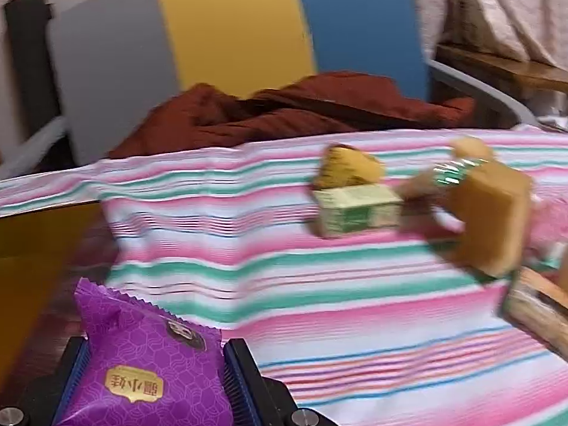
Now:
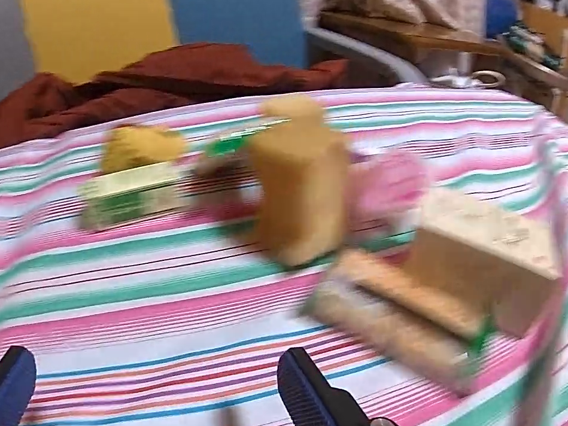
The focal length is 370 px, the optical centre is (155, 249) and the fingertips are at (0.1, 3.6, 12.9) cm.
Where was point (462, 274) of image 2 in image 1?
out of view
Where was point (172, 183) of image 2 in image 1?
[395, 203]
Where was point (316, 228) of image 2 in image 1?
[507, 250]
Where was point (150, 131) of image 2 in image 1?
[360, 154]
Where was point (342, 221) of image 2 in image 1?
[520, 246]
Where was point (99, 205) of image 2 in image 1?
[338, 215]
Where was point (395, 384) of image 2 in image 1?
[559, 368]
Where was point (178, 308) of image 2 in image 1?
[416, 306]
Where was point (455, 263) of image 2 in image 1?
out of view
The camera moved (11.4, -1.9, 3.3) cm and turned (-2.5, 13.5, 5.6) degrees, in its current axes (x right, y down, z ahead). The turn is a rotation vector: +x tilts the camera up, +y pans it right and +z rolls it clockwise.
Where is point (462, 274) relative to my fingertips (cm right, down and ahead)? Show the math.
Same point in image 1: out of view, so can't triangulate
Depth ≈ 14.2 cm
Right of the camera ≈ 16.0 cm
Down from the camera ≈ 1.3 cm
From the fingertips = (right, down, depth) - fingertips = (16.0, 1.3, 14.2) - (0.1, 3.6, 12.9) = (15.9, -2.3, 1.3) cm
Would closing now pinch that exact spot? no
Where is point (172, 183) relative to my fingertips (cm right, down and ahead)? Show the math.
Same point in image 1: (395, 203)
Lens distortion: too large to triangulate
Depth ≈ 25.6 cm
Right of the camera = (x - centre x) × depth / focal length = (172 - 155) × 25.6 / 370 = 1.2 cm
Down from the camera = (y - centre y) × depth / focal length = (183 - 249) × 25.6 / 370 = -4.6 cm
From the fingertips = (right, down, depth) - fingertips = (1.2, -4.6, 25.6) - (0.1, 3.6, 12.9) = (1.1, -8.2, 12.7) cm
Would closing now pinch that exact spot? no
